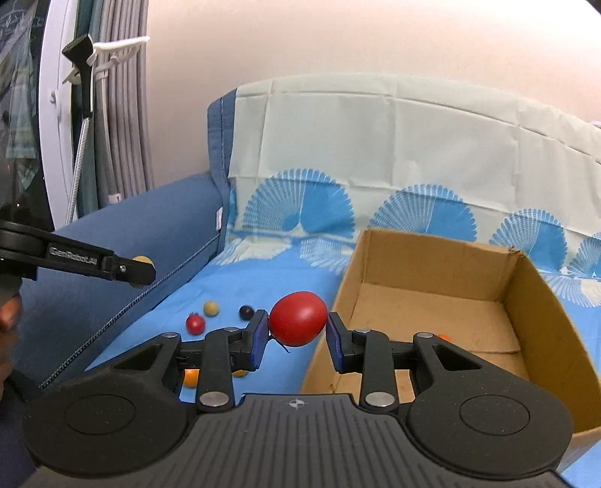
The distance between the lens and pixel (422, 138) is 55.0 cm.
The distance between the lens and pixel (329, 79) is 58.0 cm.
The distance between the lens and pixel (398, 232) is 42.0 cm.
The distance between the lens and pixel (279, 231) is 69.0 cm.
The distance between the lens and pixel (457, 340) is 33.6 cm.
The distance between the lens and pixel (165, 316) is 42.8 cm.
